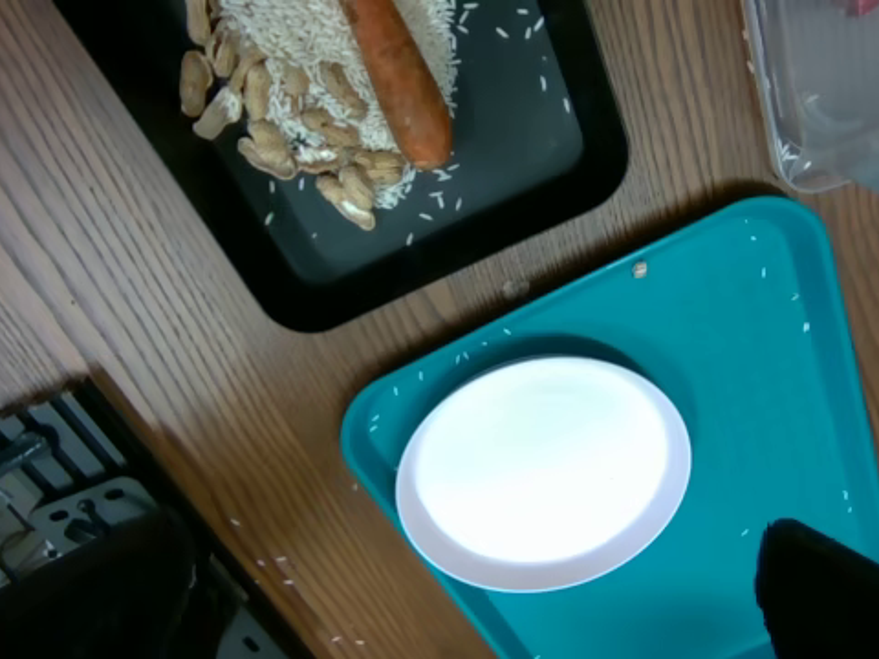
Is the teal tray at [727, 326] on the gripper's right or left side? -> right
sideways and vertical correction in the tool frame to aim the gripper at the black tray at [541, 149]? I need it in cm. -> 3.3cm right and 2.3cm up
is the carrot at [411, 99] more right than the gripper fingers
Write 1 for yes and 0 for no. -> 0
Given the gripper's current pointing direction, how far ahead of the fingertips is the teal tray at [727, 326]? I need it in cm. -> 25.2cm
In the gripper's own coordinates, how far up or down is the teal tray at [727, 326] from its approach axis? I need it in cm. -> 8.2cm down
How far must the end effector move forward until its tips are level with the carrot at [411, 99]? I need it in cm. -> 20.0cm
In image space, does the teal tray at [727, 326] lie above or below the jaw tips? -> above
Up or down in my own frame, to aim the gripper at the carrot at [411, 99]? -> up
